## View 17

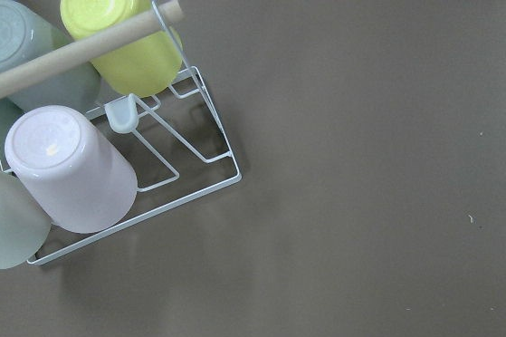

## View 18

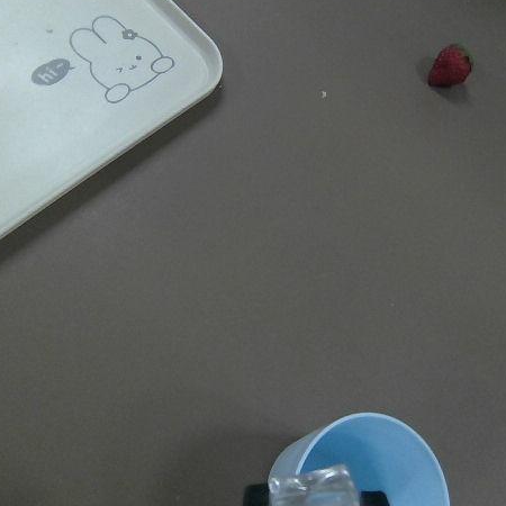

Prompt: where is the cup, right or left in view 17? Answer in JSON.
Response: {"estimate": "left"}

